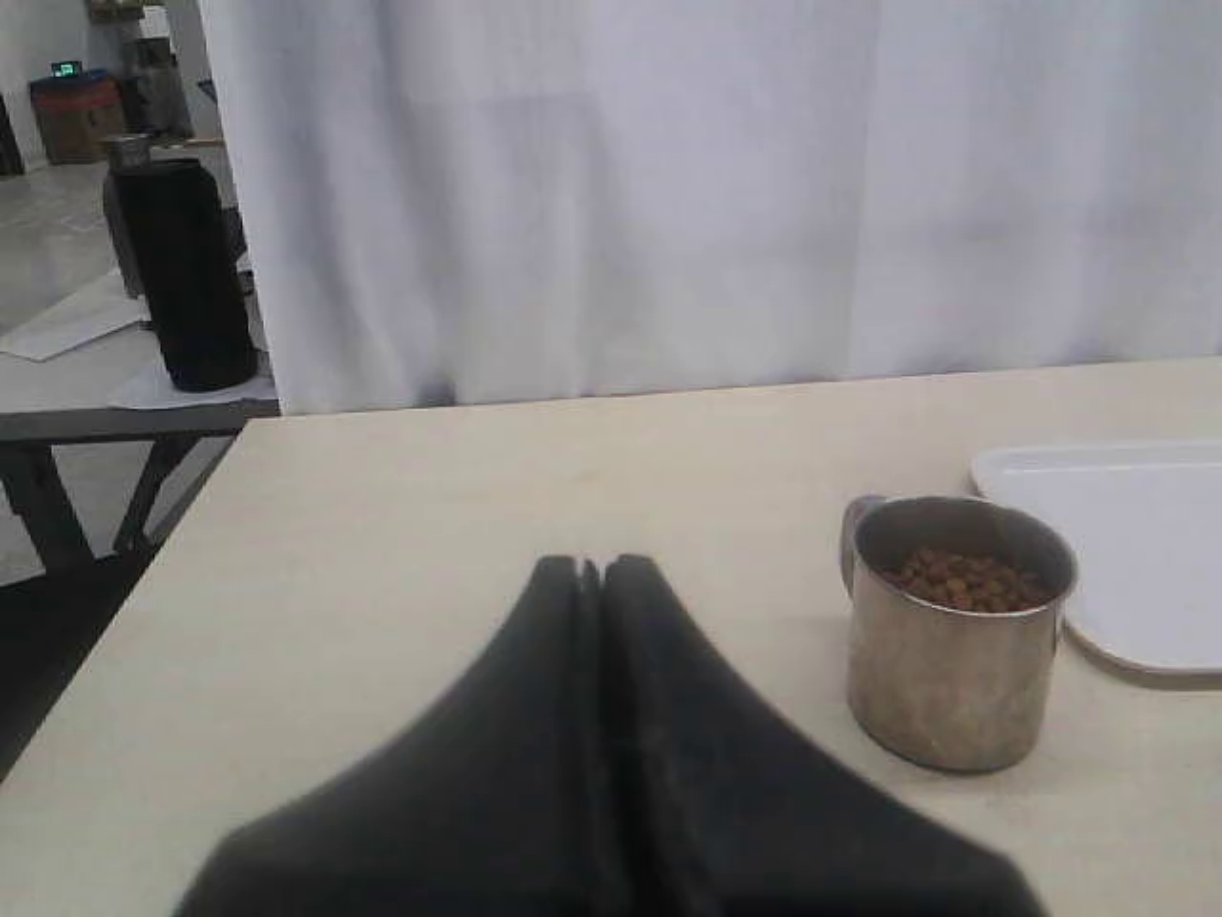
[INFO] approx. length of the mug: 4 inches
[INFO] the black cylinder @ (182, 276)–the mug @ (955, 652) distance: 25 inches
[INFO] the black cylinder depth from viewpoint: 29 inches
[INFO] the black cylinder length: 7 inches
